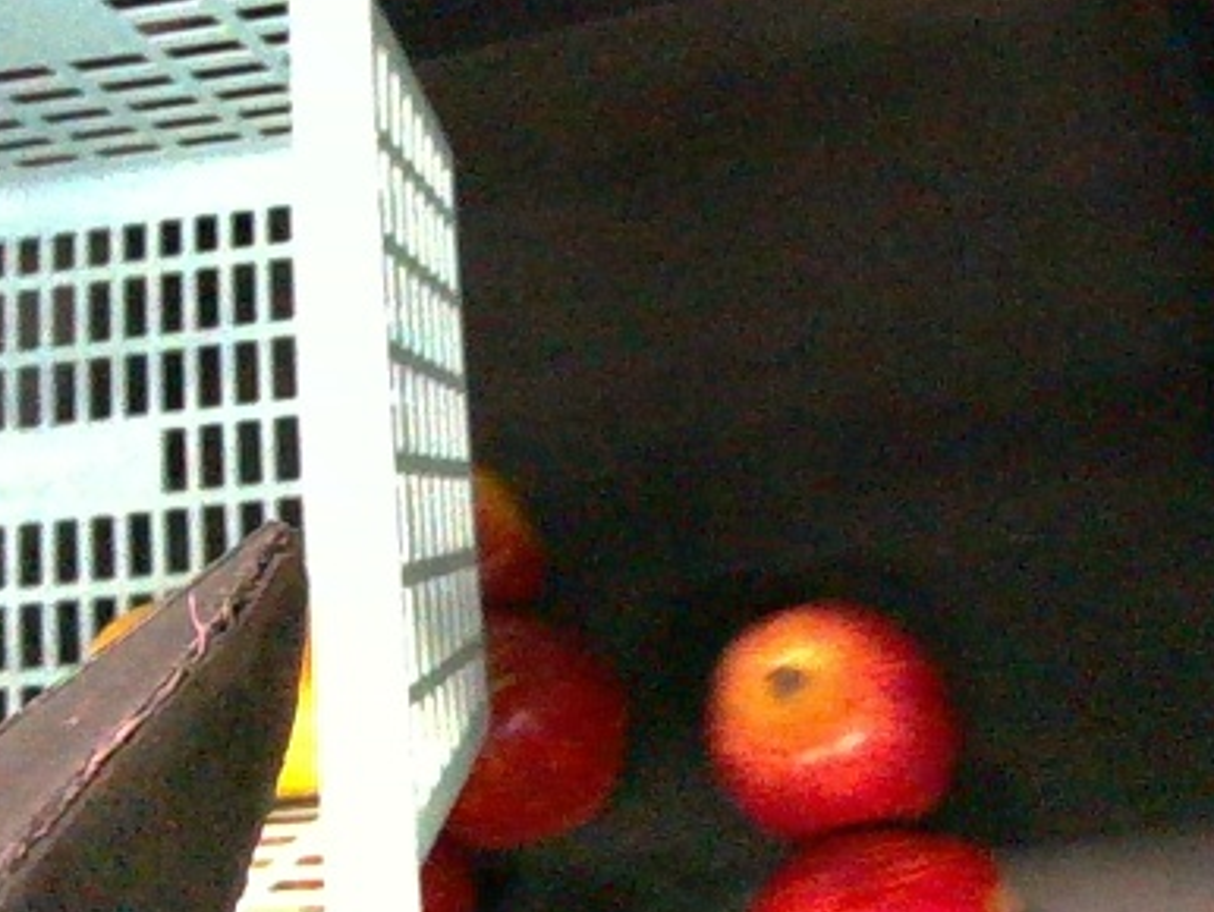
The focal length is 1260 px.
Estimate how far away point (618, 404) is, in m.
0.53
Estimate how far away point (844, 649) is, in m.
0.41
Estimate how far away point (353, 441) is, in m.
0.24
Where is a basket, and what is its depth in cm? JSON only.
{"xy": [33, 180], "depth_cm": 45.5}
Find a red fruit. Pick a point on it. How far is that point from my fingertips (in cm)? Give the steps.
Where the fingertips would meet: pixel (812, 579), depth ≈ 10.0 cm
Red fruit: pixel (828, 709), depth ≈ 39.6 cm
Forward = object depth − fingertip depth = 39.6 − 10.0 = 29.6 cm
Right of the fingertips ≈ 2.8 cm
Down from the fingertips ≈ 10.8 cm
Total distance = √(forward² + right² + down²) = √(29.6² + 2.8² + 10.8²) = 31.6 cm
